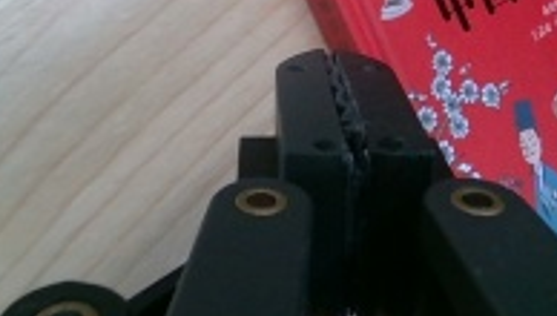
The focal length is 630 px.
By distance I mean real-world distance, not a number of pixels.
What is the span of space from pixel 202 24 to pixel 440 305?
92mm

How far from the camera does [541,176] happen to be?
182 mm

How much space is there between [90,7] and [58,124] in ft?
0.087

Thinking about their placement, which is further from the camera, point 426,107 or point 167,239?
point 426,107

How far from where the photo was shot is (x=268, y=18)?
0.503ft

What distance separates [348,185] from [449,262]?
1.6cm

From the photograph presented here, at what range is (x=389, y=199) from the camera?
0.078m

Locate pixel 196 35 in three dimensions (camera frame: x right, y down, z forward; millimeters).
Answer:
(-19, -28, 142)

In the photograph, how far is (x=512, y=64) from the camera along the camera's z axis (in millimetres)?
182

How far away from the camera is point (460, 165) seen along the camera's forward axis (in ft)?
0.544

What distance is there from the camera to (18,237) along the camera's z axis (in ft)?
0.390

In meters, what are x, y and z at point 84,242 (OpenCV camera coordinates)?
(-0.039, 0.017, 0.125)

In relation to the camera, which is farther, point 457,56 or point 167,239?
point 457,56

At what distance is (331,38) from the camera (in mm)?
159

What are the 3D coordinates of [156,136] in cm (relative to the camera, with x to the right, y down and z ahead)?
(-2.7, -0.5, 13.5)

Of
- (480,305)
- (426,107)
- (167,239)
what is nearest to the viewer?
(480,305)

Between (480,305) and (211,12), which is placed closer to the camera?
(480,305)

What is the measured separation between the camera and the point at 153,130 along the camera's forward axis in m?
0.135

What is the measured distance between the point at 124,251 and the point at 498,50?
11.8cm

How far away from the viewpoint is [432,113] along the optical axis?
0.534ft

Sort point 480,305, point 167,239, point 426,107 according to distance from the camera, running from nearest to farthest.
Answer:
point 480,305 < point 167,239 < point 426,107
